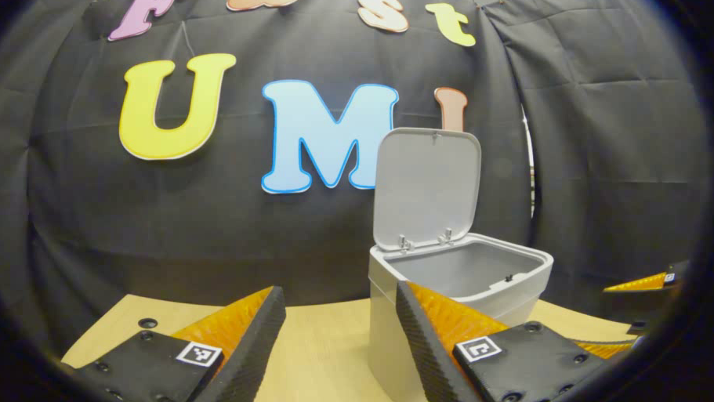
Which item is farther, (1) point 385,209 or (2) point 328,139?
(2) point 328,139

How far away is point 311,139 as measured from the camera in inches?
25.38

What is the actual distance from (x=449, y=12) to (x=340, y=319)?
1.48 metres

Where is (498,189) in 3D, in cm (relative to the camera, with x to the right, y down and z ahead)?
(58.9, -4.0, 92.9)

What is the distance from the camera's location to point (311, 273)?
2.321ft

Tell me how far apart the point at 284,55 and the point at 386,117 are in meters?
0.38

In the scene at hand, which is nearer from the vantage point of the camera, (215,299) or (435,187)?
(435,187)

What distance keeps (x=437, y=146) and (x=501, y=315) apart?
314 mm

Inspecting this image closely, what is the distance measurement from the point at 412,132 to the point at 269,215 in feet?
1.45

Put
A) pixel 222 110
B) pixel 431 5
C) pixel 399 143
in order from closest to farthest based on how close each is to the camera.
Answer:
pixel 399 143, pixel 222 110, pixel 431 5

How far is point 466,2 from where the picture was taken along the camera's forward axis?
85.6cm

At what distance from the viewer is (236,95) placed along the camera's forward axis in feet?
1.79

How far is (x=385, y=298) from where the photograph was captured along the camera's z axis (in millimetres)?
334

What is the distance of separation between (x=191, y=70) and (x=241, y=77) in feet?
0.50

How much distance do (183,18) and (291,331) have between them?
1088mm

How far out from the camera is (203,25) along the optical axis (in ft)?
1.49

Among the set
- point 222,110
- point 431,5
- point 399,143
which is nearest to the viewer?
point 399,143

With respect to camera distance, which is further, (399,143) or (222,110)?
(222,110)

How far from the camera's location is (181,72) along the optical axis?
1.529ft

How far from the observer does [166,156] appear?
491mm

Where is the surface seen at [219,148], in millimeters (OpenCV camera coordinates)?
(-347, -145, 554)

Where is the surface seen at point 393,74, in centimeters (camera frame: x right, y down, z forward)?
(13.1, -46.7, 72.5)

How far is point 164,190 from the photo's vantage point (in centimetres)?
50.8
